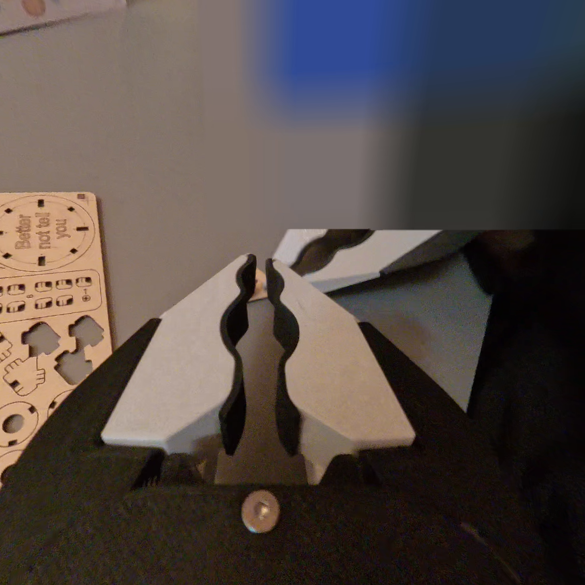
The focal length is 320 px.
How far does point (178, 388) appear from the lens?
7.3 cm

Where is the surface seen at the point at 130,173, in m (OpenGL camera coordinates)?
(-0.114, 0.083, -0.214)

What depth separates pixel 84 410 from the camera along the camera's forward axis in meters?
0.066

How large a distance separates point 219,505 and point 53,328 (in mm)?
146

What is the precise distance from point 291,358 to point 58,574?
2.22 inches

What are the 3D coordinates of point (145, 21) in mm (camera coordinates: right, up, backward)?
(-151, 274, -312)

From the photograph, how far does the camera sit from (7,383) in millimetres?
132

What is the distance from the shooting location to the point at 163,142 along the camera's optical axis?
0.239 metres

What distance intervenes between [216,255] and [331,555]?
0.592 feet

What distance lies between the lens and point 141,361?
79 mm

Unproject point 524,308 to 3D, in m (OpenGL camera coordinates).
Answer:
(0.183, -0.013, -0.277)

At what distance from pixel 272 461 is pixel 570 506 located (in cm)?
15.0

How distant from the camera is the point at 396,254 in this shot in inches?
7.11

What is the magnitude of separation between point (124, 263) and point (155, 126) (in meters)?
0.131

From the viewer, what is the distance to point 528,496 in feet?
0.609

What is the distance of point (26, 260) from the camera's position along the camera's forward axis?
160mm

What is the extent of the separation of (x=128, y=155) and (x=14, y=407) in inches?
6.81

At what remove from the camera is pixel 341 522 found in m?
0.050
